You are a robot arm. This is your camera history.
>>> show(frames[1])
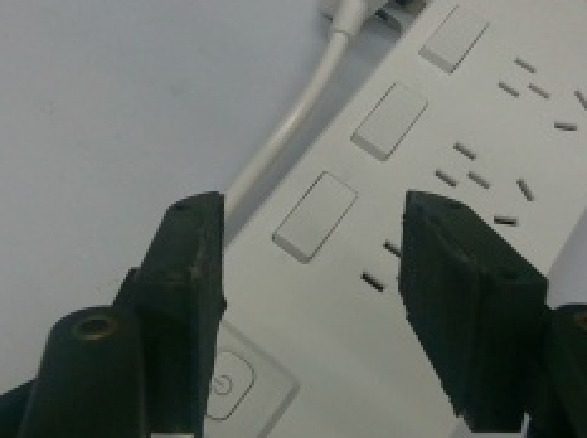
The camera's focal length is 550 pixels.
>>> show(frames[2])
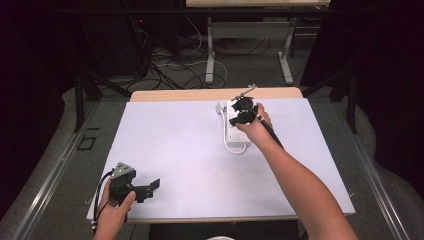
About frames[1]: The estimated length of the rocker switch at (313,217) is 29 millimeters.
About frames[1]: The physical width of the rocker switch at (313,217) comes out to 13 millimeters.
